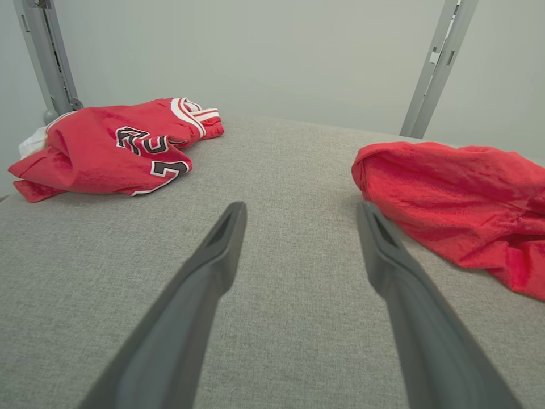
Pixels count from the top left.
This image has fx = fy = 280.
Please tell me whether the jersey at (x=111, y=147) or the spot at pixel (x=55, y=382) is farther from the camera.

the jersey at (x=111, y=147)

Please report the distance between the lens and the garment at (x=468, y=192). [mm]

232mm

Is the spot at pixel (x=188, y=308) or is the spot at pixel (x=156, y=121) the farther one from the camera?

the spot at pixel (x=156, y=121)

Depth ordering question: the spot at pixel (x=404, y=276) in front of the spot at pixel (x=178, y=111) relative to the camera? True or false?

true

